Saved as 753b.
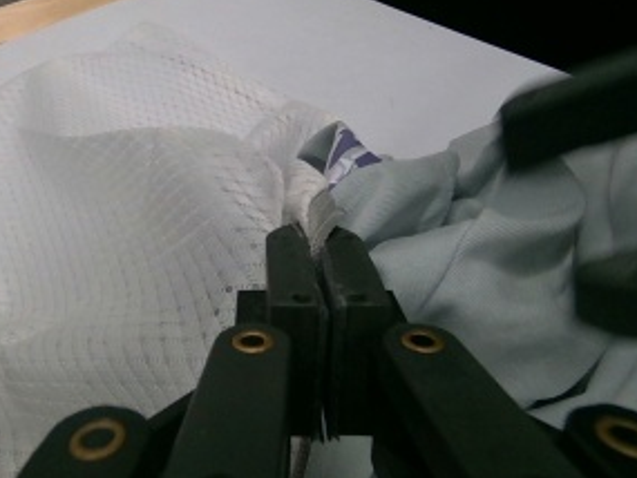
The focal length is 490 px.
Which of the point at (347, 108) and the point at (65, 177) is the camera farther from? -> point at (347, 108)
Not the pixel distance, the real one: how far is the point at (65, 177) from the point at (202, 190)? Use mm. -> 111
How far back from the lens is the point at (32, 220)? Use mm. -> 228
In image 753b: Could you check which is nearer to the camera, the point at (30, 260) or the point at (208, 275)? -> point at (208, 275)
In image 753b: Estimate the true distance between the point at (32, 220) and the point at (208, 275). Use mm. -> 121
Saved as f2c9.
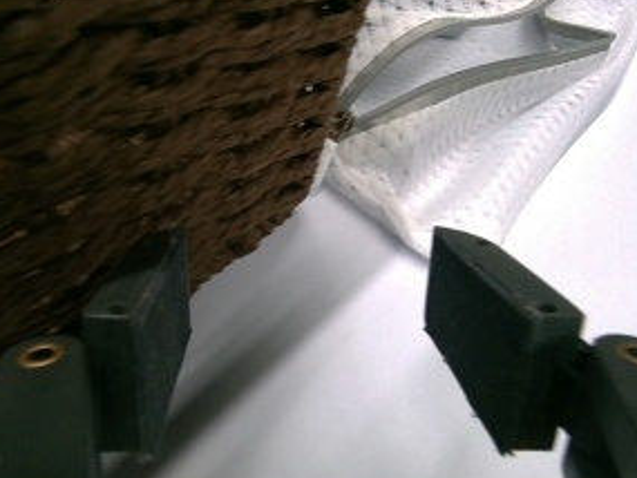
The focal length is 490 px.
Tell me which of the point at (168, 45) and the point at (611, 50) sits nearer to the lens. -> point at (168, 45)
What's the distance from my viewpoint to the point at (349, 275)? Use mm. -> 153
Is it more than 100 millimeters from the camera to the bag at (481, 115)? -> Yes
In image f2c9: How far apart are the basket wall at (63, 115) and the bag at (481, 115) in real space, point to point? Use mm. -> 180
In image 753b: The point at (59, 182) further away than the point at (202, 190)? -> Yes
